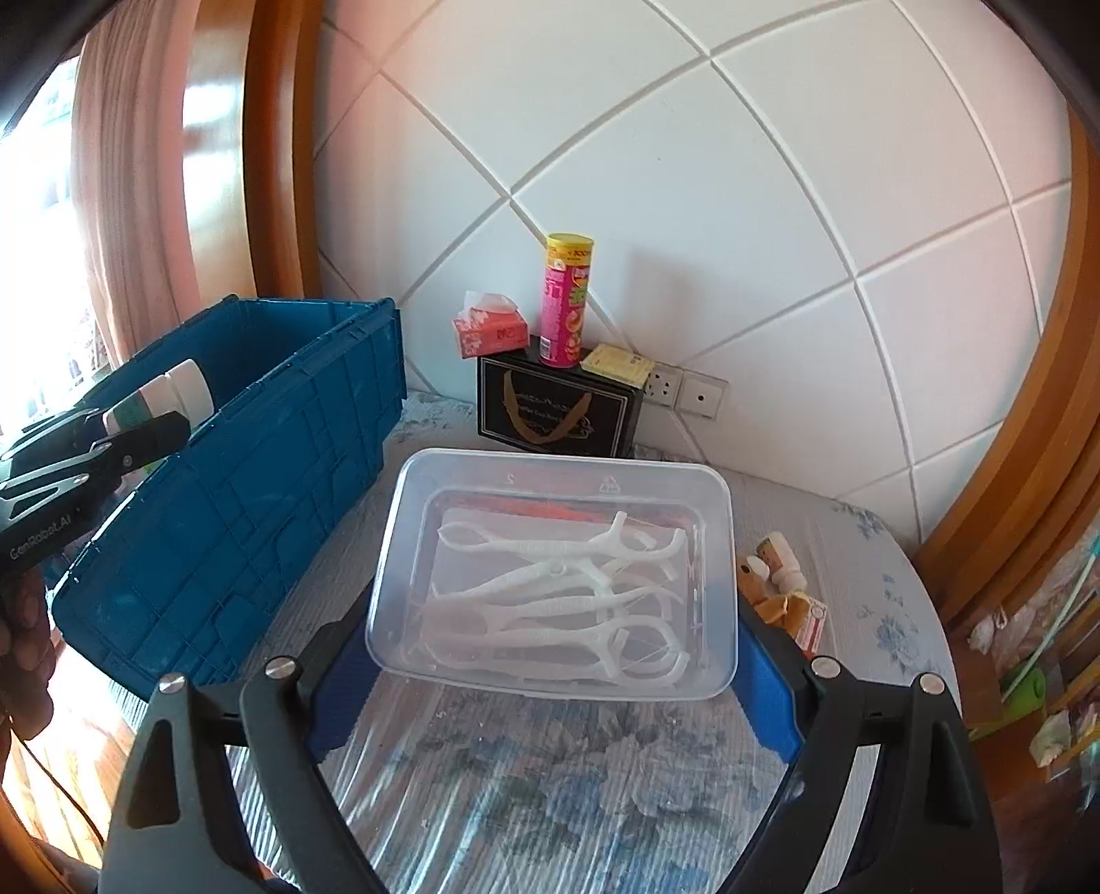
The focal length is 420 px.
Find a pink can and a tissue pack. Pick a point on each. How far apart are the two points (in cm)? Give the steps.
Pink can: at (564, 303), depth ≈ 59.6 cm
Tissue pack: at (489, 331), depth ≈ 65.7 cm
Offset across the image ≈ 12.2 cm
Depth offset = 65.7 - 59.6 = 6.1 cm
Distance = √(offset across the image² + depth offset²) = √(12.2² + 6.1²) = 13.6 cm
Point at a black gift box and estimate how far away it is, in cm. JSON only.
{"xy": [557, 413], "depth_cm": 70.5}
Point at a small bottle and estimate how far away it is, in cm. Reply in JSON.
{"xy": [781, 561], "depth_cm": 57.3}
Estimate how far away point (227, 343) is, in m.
0.600
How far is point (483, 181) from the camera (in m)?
0.614
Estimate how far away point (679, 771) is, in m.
0.379
